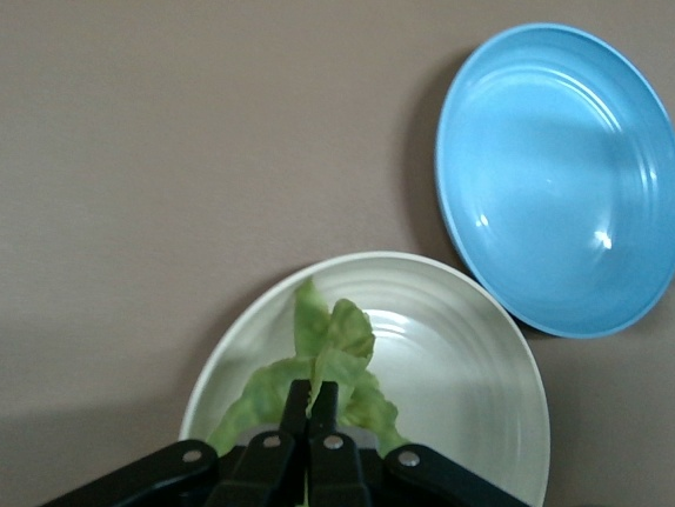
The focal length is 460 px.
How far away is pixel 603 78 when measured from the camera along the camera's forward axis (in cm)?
30.5

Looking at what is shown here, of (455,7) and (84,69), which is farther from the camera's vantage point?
(455,7)

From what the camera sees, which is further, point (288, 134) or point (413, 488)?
point (288, 134)

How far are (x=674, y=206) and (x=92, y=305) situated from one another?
35.9 centimetres

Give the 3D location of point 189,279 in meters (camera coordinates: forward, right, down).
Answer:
(0.226, -0.073, 0.013)

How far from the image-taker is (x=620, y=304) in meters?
0.29

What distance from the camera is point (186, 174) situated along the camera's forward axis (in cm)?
23.0

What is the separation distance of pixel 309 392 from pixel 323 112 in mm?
165

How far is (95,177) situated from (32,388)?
3.91 inches

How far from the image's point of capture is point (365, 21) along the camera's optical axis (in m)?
0.27

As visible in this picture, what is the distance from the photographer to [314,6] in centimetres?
26.2

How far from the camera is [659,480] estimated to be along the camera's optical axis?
30.9 centimetres

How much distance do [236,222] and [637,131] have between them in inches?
10.98

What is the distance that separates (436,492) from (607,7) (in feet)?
1.27

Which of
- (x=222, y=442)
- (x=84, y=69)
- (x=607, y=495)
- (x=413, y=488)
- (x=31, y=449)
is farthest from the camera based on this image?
(x=607, y=495)

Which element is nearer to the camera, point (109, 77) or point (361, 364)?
point (361, 364)

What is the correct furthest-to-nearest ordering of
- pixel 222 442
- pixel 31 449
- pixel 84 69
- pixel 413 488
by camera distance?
pixel 84 69
pixel 31 449
pixel 222 442
pixel 413 488

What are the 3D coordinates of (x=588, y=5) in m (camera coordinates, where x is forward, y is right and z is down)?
(0.334, 0.188, -0.185)

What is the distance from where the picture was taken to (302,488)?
0.12 m

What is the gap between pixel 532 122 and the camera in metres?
0.30

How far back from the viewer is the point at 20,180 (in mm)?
207

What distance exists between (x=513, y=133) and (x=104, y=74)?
9.40 inches

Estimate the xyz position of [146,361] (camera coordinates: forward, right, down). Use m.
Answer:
(0.216, -0.090, 0.051)
